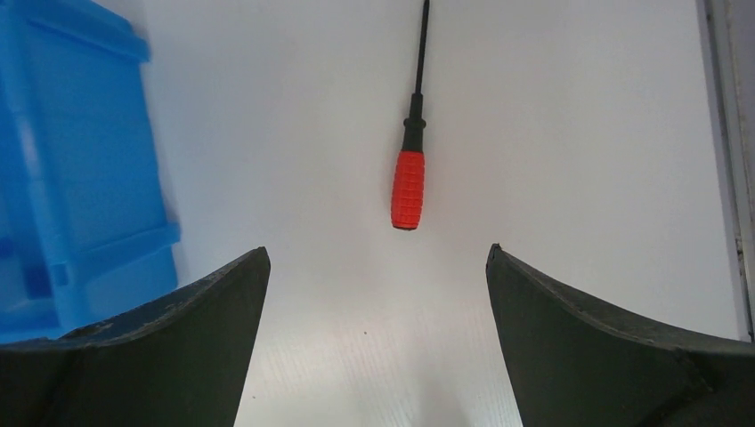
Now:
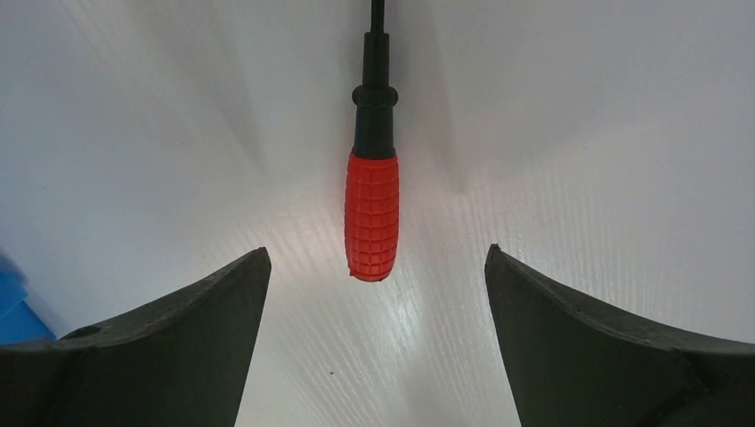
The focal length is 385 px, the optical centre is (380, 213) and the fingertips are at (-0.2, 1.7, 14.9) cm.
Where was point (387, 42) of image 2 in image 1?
[422, 98]
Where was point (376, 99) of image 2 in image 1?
[415, 122]
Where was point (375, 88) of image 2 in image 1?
[415, 118]
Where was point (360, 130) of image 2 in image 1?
[405, 139]
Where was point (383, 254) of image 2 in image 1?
[414, 209]
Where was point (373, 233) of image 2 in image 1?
[410, 194]
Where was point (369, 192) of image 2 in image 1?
[409, 169]
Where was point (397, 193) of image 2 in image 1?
[423, 177]
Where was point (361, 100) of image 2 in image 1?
[408, 124]
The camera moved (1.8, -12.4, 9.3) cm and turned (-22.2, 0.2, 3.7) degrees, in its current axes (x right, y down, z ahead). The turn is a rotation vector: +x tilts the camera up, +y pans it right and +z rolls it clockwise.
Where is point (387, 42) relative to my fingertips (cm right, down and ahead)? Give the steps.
Same point in image 1: (422, 98)
Lens distortion: small
Without the rotation = (422, 98) rotated by (22.2, -0.2, -3.7) degrees = (415, -100)
Parallax in y = -100 - 42 = -142 px
Pixels from centre = -100 - 213 = -313 px
Depth = (focal length × move down - pixels from centre × move ahead) / parallax = (385 × (-12.4) - (-313) × 9.3) / (-142) = (-4774 - (-2910.9)) / (-142) = -1863.1 / (-142) = 13.1 cm
Right of the camera = (x - centre x) × depth / focal length = (387 - 380) × 13.1 / 385 = 0.2 cm
Down from the camera = (y - centre y) × depth / focal length = (42 - 213) × 13.1 / 385 = -5.8 cm
Offset = (right, down, depth) - fingertips = (0.2, -5.8, 13.1) - (-0.2, 1.7, 14.9) = (0.4, -7.5, -1.8) cm
Between the fingers? no
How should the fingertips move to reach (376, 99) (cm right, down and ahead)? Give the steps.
Same point in image 1: (415, 122)
Lens distortion: small
Without the rotation = (415, 122) rotated by (22.2, -0.2, -3.7) degrees = (408, -64)
Parallax in y = -64 - 99 = -163 px
Pixels from centre = -64 - 213 = -277 px
Depth = (focal length × move down - pixels from centre × move ahead) / parallax = (385 × (-12.4) - (-277) × 9.3) / (-163) = (-4774 - (-2576.1)) / (-163) = -2197.9 / (-163) = 13.5 cm
Right of the camera = (x - centre x) × depth / focal length = (376 - 380) × 13.5 / 385 = -0.1 cm
Down from the camera = (y - centre y) × depth / focal length = (99 - 213) × 13.5 / 385 = -4.0 cm
Offset = (right, down, depth) - fingertips = (-0.1, -4.0, 13.5) - (-0.2, 1.7, 14.9) = (0.1, -5.7, -1.4) cm
Between the fingers? no
